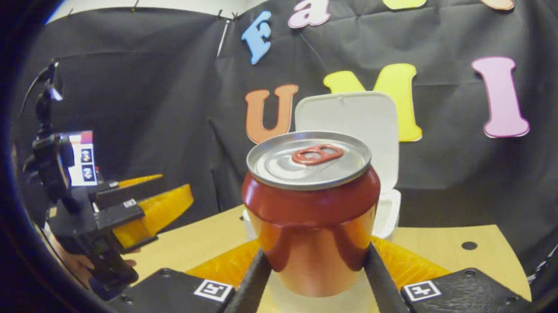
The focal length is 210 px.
Say the depth of the red pop can at (311,211). Give it in centimeters. Don't use digits. -> Seven centimetres.
Say the depth of the open-lidded bin at (357,126). Give it in centimeters. Don't use digits. -> Thirty-two centimetres.
Say the depth of the spot at (364,115). Give it in centimeters. Don't use digits. -> Thirty-one centimetres.
Say the depth of the spot at (407,183). Give it in centimeters. Don't use digits. -> Fifty-eight centimetres.
Say the depth of the spot at (450,18). Give it in centimeters. Don't use digits. -> Thirty-eight centimetres.
Say the depth of the spot at (220,10). Give it in centimeters. Don't use digits. -> One hundred fifteen centimetres.
